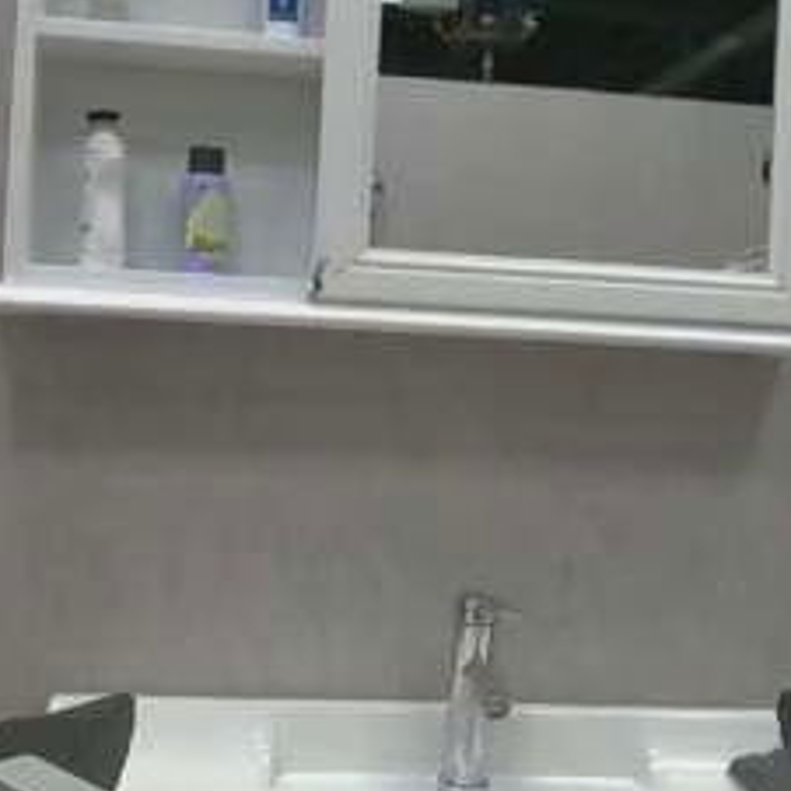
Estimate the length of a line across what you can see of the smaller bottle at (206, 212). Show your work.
Real size ≈ 11.6 cm
Edge pixels: (206, 145), (206, 271)
Size in pixels = 271 - 145 = 126 px
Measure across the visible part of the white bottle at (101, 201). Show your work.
Real size ≈ 14.4 cm
Edge pixels: (101, 110), (101, 267)
Size in pixels = 267 - 110 = 157 px
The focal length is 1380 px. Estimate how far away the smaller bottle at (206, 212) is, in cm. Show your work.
Distance = focal length × real size / size in pixels = 1380 × 11.6 / 126 = 127.0 cm
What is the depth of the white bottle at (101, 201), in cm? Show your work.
Distance = focal length × real size / size in pixels = 1380 × 14.4 / 157 = 126.6 cm
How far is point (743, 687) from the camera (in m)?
1.42
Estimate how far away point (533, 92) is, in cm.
128.2
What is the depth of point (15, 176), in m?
1.21
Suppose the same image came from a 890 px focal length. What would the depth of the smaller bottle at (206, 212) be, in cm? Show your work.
Distance = focal length × real size / size in pixels = 890 × 11.6 / 126 = 81.9 cm
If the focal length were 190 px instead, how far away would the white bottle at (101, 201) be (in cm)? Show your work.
Distance = focal length × real size / size in pixels = 190 × 14.4 / 157 = 17.4 cm
